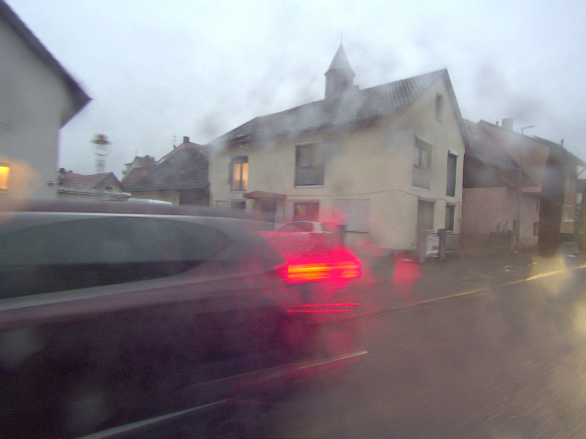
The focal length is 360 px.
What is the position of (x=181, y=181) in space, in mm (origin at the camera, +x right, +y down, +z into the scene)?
(-8302, -2700, 26575)

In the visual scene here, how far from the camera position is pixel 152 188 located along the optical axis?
29.3 meters

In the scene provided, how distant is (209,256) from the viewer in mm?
2320

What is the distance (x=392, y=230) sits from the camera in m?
15.7

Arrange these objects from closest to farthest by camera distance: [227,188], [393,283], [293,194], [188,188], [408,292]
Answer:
[408,292] → [393,283] → [293,194] → [227,188] → [188,188]

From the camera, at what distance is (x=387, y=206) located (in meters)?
15.9

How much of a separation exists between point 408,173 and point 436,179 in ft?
9.80

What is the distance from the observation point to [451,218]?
20.2m

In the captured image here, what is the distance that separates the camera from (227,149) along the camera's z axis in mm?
23998

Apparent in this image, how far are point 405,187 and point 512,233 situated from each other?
9.37m

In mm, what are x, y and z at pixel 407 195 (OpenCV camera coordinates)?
(5132, -1018, 16399)

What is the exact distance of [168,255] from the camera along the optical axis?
217cm

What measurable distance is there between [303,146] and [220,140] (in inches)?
311

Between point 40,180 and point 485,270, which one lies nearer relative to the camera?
point 485,270

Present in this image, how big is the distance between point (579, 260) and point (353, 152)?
9960 millimetres

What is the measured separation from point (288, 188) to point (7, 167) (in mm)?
13018

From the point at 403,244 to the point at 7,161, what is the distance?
18.0 metres

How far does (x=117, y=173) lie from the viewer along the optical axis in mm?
38724

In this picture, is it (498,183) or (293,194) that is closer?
(293,194)

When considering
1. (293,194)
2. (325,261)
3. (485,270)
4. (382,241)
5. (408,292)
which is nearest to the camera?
(325,261)

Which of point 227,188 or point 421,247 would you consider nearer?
point 421,247

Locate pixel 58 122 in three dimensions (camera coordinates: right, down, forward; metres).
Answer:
(-11.25, -4.49, 16.87)

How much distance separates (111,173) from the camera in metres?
38.3
